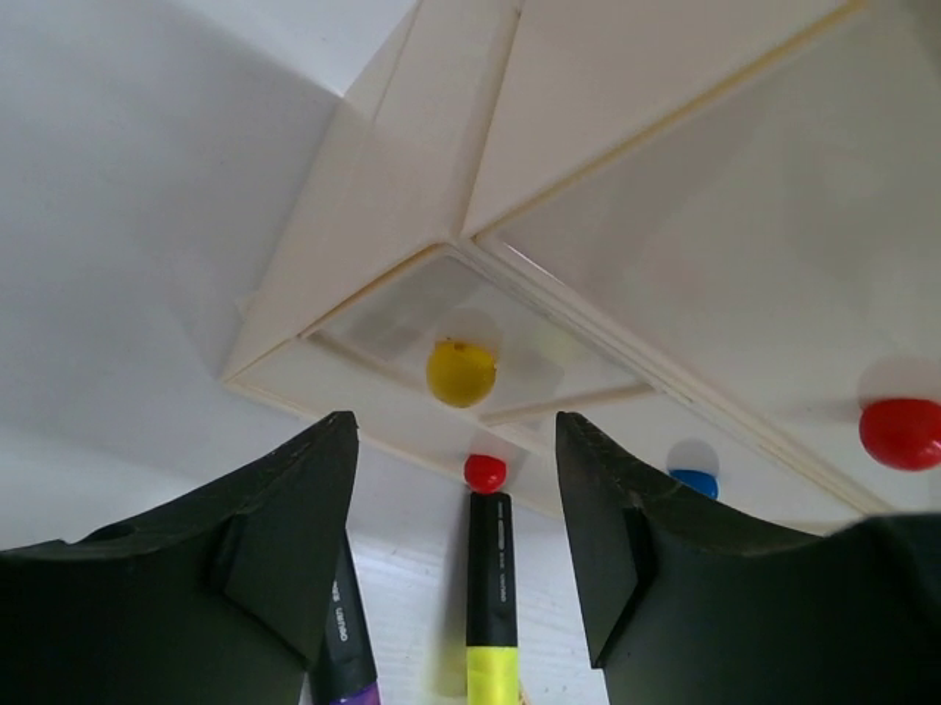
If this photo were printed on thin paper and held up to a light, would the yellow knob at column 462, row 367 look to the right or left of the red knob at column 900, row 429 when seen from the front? Left
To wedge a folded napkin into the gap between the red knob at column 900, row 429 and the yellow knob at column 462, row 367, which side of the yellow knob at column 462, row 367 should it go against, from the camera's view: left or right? Right
